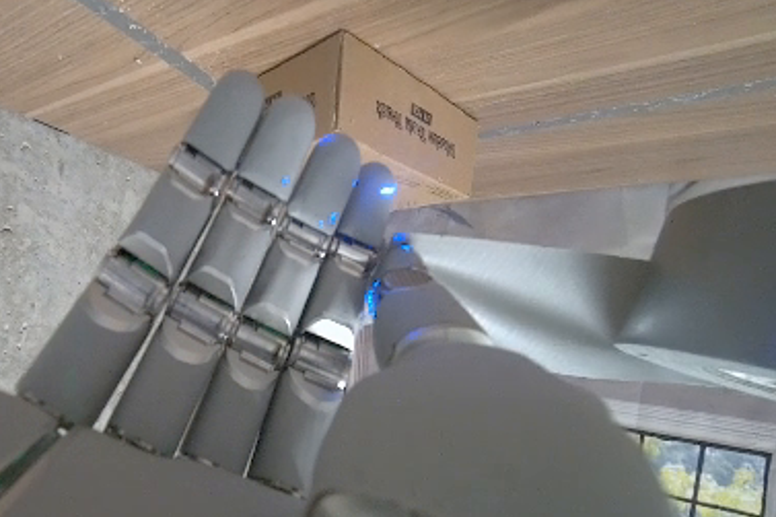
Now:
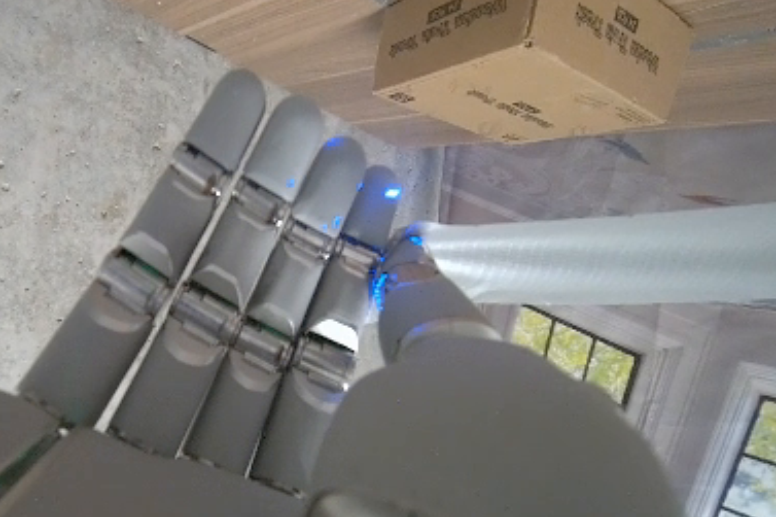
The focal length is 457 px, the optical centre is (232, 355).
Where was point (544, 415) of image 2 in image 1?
on the gripper
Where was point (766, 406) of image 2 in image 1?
hidden
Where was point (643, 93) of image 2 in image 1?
[446, 174]
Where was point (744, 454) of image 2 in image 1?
hidden
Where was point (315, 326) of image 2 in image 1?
moved
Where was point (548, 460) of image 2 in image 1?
on the gripper
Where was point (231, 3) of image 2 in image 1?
[71, 90]
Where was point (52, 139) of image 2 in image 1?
out of view
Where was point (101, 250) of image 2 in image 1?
out of view
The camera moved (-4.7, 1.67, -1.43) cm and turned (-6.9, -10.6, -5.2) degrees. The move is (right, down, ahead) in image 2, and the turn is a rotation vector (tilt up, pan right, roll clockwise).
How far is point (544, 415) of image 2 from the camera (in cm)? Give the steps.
Same point in image 1: it moves with the camera, so can't triangulate
Depth ≈ 5.6 cm
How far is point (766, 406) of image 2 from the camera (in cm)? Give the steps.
Same point in image 1: hidden, so can't triangulate
Depth ≈ 53.4 cm
